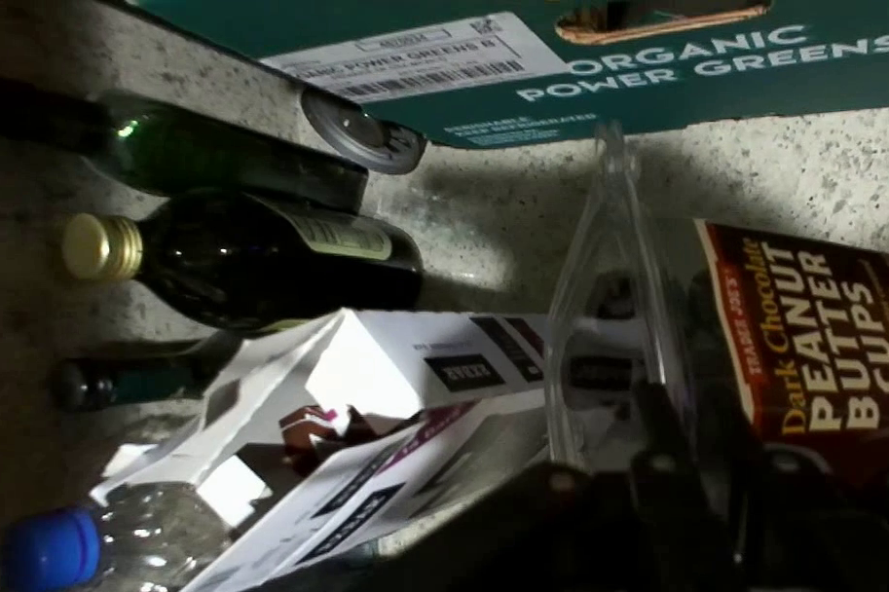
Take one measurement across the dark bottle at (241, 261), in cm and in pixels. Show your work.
Actual size ≈ 8.6 cm
Edges: (230, 329), (253, 195)
Size in pixels = √((253 - 230)² + (329 - 195)²) = 136 px
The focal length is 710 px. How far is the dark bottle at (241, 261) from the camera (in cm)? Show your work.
Depth = focal length · actual size / size in pixels = 710 · 8.6 / 136 = 44.9 cm
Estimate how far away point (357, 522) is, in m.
0.32
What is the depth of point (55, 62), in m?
0.44
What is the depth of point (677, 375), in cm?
17.0
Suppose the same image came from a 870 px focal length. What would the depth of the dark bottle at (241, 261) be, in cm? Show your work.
Depth = focal length · actual size / size in pixels = 870 · 8.6 / 136 = 55.0 cm
